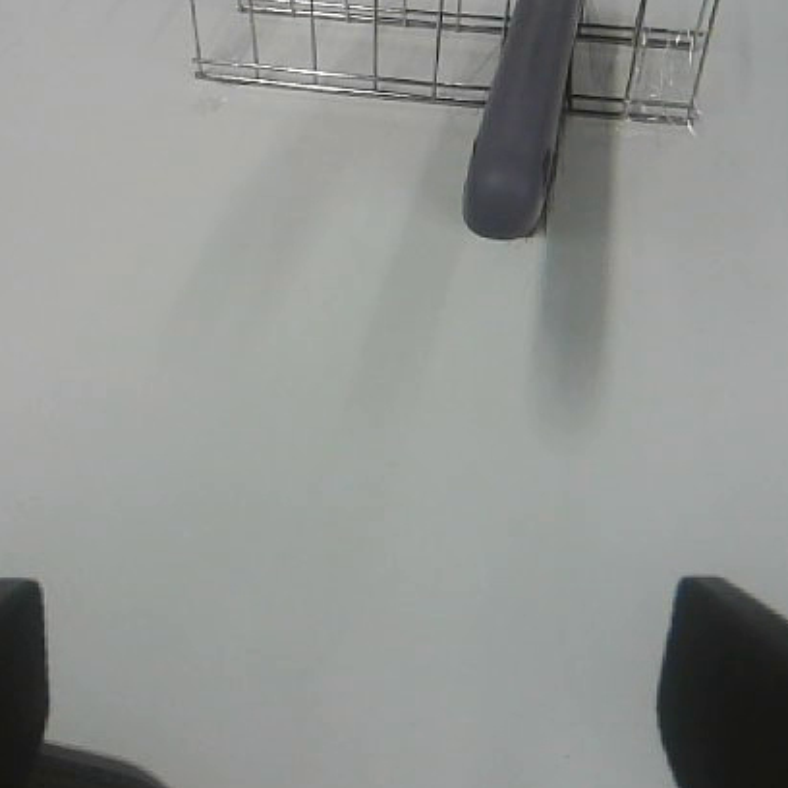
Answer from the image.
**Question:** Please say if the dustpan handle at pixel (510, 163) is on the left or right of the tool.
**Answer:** right

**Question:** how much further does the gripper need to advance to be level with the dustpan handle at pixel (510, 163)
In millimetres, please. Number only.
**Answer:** 229

